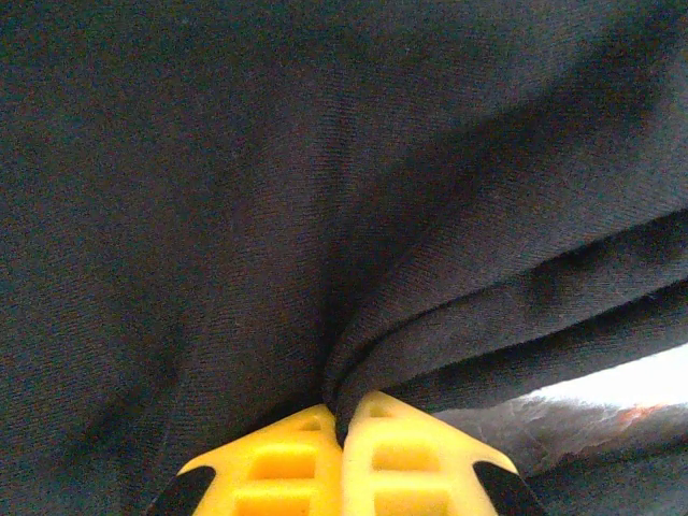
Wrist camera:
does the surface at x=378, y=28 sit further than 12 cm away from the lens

No

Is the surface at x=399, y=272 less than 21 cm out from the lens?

Yes

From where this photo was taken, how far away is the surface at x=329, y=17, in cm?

I'd say 8.2 cm.

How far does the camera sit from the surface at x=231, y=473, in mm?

Roughly 62 mm.

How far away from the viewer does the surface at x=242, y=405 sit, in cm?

Roughly 9.2 cm.

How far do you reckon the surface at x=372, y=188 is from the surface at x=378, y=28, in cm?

They're about 3.1 cm apart.

